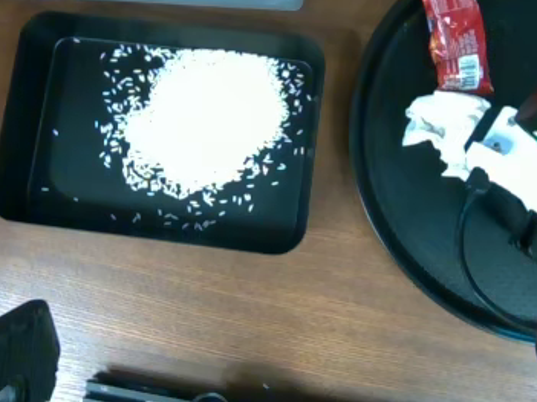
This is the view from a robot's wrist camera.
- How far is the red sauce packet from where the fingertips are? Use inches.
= 15.1
